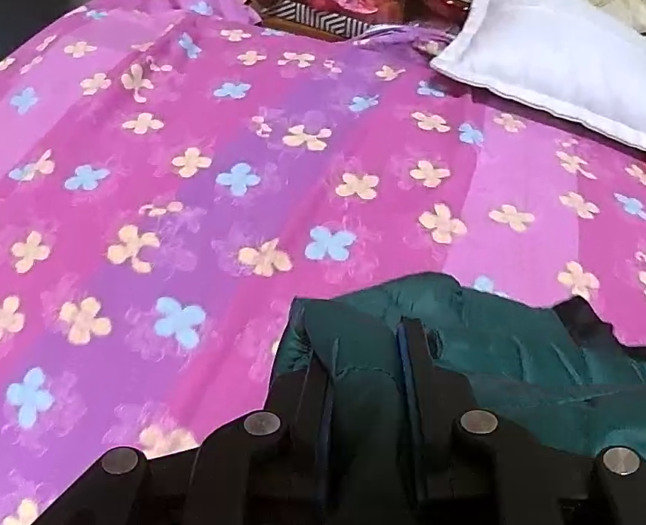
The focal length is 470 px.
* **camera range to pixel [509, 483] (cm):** 6.4
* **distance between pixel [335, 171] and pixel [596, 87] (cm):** 36.0
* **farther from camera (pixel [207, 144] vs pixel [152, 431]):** pixel [207, 144]
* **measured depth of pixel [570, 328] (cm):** 29.1
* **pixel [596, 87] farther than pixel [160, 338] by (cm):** 18.0
